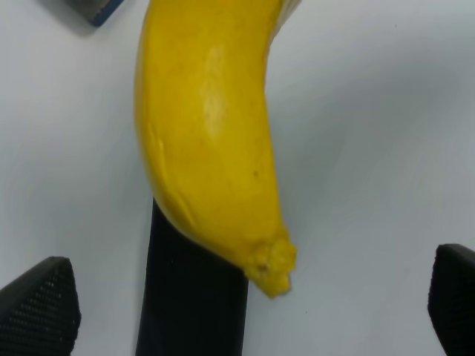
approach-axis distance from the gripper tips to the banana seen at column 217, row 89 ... 3 centimetres
